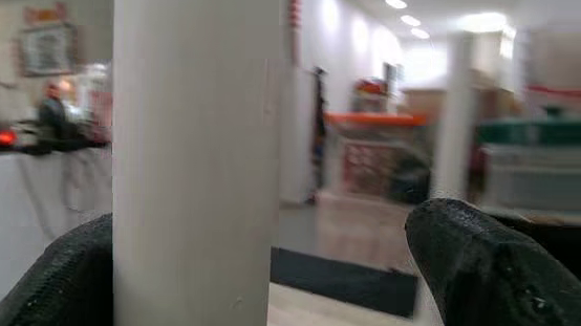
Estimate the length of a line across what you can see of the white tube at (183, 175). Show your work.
Actual span ≈ 2.9 cm
Edge pixels: (114, 175), (276, 176)
Span in pixels = √((276 - 114)² + (176 - 175)²) = 162 px
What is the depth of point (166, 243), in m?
0.069
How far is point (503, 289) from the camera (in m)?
0.065
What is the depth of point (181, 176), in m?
0.068
